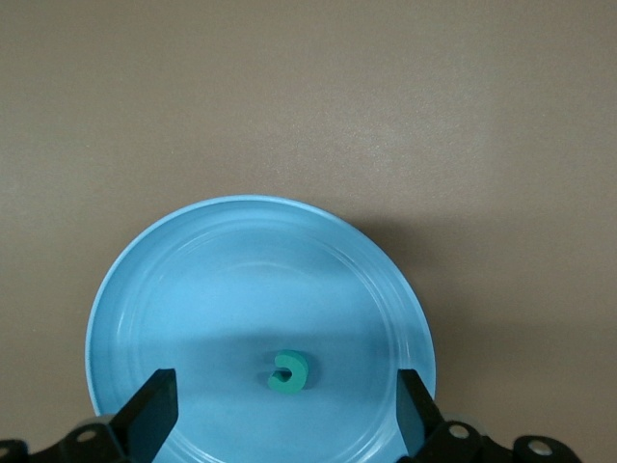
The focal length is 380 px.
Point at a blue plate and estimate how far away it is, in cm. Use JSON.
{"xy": [236, 280], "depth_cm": 22.4}
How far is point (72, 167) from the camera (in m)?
0.233
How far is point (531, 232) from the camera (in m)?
0.209
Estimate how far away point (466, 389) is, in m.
0.222
